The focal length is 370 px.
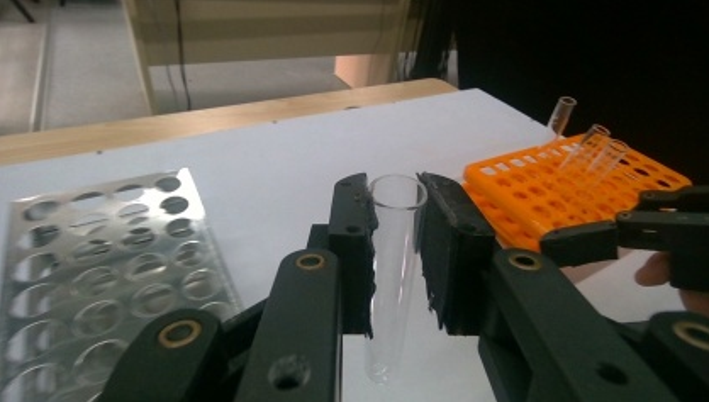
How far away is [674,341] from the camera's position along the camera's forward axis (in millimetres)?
56

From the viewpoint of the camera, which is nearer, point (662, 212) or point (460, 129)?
point (662, 212)

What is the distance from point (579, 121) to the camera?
1.060m

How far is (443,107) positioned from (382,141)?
16.5 centimetres

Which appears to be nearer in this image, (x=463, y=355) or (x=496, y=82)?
(x=463, y=355)

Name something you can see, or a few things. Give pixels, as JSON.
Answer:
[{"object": "clear glass test tube", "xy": [390, 251]}]

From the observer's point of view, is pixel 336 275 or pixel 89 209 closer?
pixel 336 275

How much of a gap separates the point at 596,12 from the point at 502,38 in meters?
0.347

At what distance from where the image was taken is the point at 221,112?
20.64 inches

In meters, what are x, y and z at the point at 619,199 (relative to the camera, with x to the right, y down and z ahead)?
(0.258, -0.002, 0.354)

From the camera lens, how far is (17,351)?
15.9cm

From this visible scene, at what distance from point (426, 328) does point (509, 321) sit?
0.737ft

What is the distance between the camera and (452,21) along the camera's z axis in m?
1.451

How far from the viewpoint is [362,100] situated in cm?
61.2

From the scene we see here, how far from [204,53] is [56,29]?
1.885m

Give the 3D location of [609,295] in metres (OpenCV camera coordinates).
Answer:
(0.226, 0.084, 0.322)

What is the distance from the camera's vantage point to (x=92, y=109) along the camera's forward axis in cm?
174.2

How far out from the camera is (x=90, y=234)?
0.212 metres
